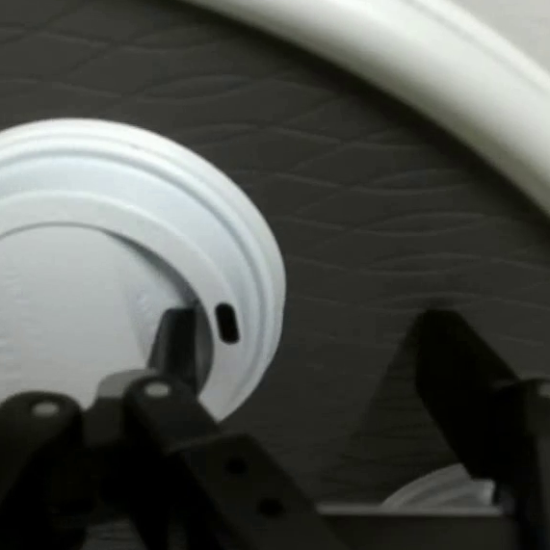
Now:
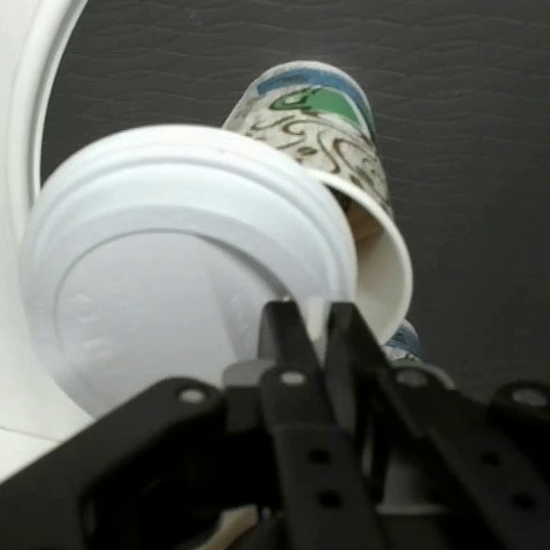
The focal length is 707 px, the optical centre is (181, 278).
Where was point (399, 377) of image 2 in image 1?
on the gripper
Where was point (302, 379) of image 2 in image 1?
on the gripper
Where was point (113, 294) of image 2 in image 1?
moved
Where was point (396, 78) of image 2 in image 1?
out of view
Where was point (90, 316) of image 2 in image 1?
moved
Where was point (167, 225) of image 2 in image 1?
moved
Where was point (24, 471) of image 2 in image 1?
on the gripper
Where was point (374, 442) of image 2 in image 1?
on the gripper
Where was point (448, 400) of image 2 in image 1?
on the gripper
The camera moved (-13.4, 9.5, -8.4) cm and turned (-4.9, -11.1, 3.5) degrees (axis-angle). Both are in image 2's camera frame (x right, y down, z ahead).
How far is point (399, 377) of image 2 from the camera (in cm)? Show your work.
In image 1: it moves with the camera, so can't triangulate
Depth ≈ 12.9 cm
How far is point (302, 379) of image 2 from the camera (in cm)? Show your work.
In image 1: it moves with the camera, so can't triangulate
Depth ≈ 12.8 cm
